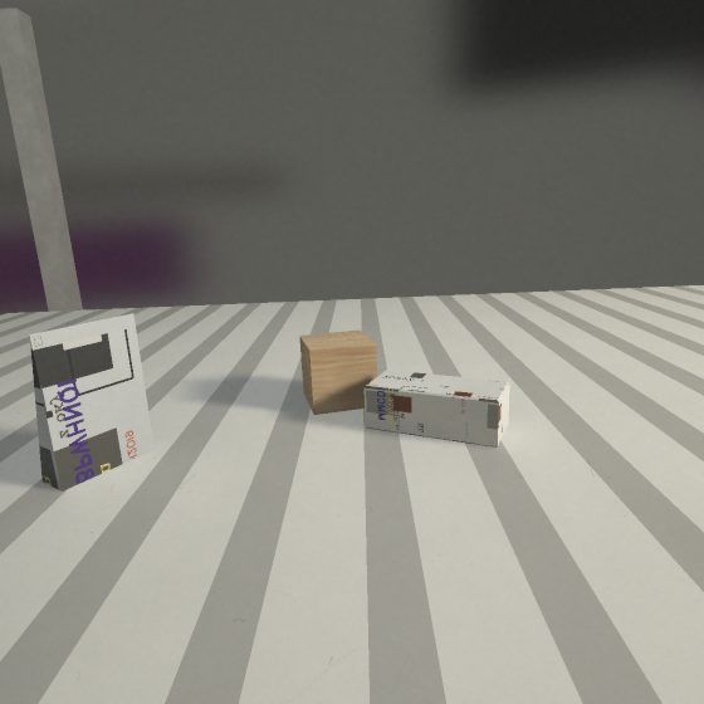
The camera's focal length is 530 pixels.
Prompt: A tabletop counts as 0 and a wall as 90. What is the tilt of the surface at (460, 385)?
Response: 0°.

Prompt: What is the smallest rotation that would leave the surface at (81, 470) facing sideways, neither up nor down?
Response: 0°.

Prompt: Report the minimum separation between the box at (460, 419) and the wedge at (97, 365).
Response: 104 millimetres.

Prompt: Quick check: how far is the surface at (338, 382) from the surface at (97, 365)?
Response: 120 millimetres.

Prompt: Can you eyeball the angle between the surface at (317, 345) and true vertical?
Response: 88°.

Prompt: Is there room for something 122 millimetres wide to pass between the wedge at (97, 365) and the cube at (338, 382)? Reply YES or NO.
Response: NO.

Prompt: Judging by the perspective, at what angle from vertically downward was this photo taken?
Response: 75°.

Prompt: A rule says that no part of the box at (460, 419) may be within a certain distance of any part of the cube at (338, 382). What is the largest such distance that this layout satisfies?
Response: 6 millimetres.

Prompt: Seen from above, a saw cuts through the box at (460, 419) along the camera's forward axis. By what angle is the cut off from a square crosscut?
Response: 25°.

